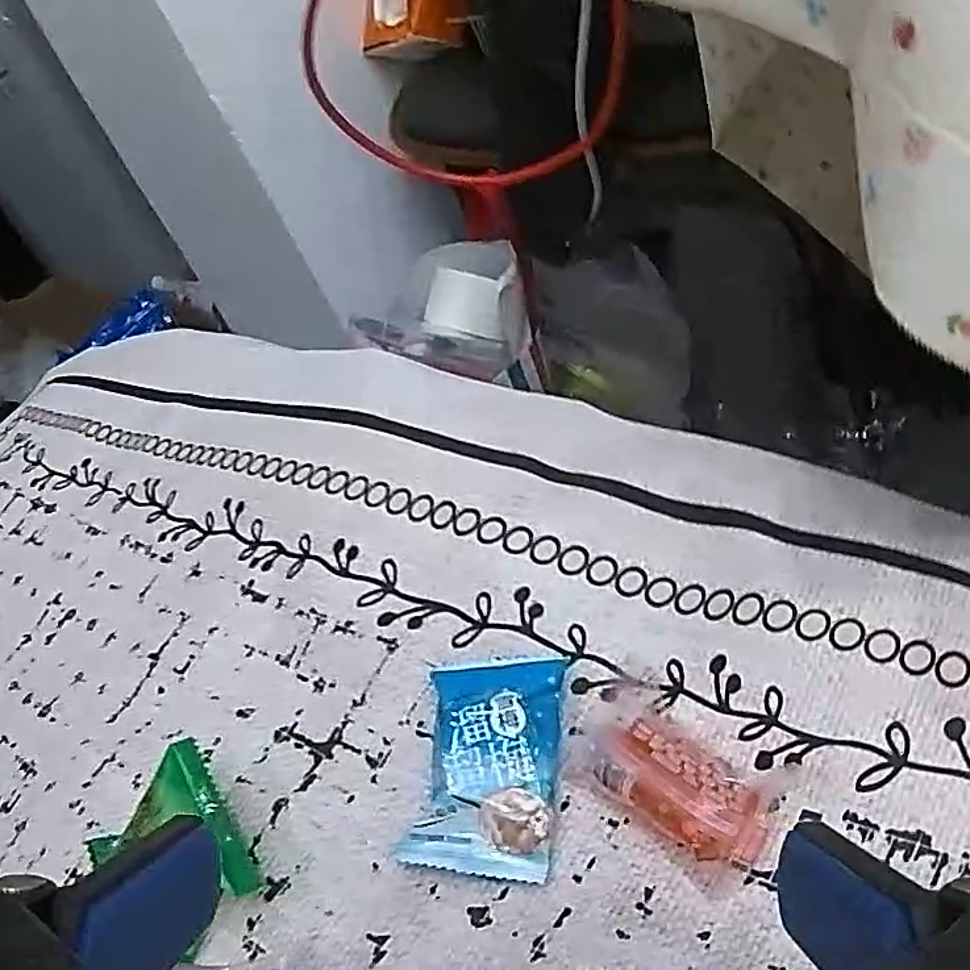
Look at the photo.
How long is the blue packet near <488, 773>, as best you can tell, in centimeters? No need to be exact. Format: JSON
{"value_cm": 6}
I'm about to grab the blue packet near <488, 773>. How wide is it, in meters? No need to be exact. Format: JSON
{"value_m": 0.04}
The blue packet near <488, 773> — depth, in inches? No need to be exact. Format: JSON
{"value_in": 11}
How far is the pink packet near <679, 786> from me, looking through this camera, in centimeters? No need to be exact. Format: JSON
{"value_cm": 24}
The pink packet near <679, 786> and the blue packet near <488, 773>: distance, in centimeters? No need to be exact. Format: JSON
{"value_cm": 6}
